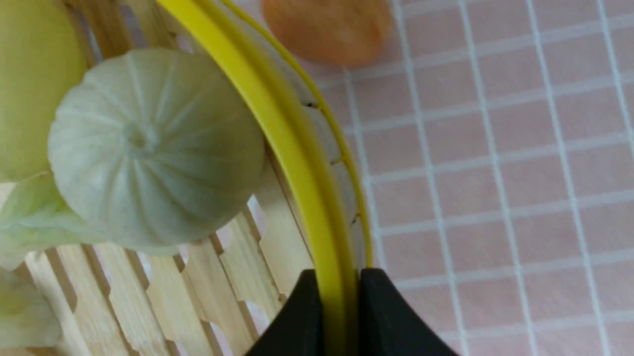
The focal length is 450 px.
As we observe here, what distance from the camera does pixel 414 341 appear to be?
0.080 m

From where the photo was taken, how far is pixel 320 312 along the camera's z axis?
3.74 inches

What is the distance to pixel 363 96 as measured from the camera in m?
0.281

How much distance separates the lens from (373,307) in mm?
95

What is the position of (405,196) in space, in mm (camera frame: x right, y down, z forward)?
(49, 7, 281)

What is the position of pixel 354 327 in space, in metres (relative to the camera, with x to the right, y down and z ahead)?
(0.006, 0.030, 0.097)

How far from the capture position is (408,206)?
28.1 centimetres

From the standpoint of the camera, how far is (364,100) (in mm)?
281

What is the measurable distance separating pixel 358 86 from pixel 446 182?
81 mm

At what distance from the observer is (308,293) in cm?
10.0

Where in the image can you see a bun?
(148, 148)

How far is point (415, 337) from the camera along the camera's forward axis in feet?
0.269
